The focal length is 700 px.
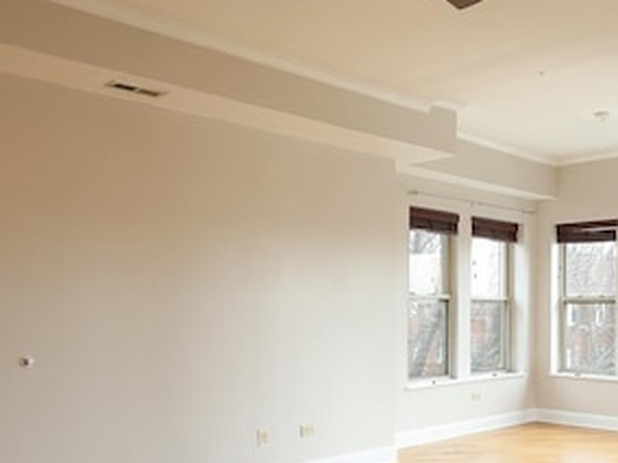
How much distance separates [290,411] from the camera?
5.17 meters

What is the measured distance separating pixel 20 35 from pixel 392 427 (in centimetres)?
378

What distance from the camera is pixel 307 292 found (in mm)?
5347

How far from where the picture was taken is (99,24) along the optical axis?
4.04 metres

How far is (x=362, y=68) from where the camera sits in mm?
4736

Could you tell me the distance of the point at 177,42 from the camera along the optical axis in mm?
4275

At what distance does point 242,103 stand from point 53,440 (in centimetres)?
223

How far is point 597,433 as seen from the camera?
6.53 metres

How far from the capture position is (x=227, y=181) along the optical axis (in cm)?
500

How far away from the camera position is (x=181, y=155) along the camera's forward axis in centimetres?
482

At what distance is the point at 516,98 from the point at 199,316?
2.85 meters

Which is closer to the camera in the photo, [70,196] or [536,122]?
[70,196]

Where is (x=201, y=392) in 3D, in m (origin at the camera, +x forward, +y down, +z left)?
(4.77, 1.07, 0.69)

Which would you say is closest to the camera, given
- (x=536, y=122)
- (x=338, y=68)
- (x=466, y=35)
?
(x=466, y=35)

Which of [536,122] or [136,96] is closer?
[136,96]

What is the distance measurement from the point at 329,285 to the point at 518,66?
214 cm

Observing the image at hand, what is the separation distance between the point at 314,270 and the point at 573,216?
3412mm

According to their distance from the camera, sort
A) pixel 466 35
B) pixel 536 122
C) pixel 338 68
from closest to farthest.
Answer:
1. pixel 466 35
2. pixel 338 68
3. pixel 536 122

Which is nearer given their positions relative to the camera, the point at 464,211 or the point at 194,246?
the point at 194,246

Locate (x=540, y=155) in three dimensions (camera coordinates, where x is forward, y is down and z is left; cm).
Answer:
(722, -82, -245)

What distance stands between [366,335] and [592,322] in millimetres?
3014

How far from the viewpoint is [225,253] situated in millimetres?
4962

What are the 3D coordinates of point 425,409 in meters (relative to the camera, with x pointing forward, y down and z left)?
(6.46, 1.69, -1.10)
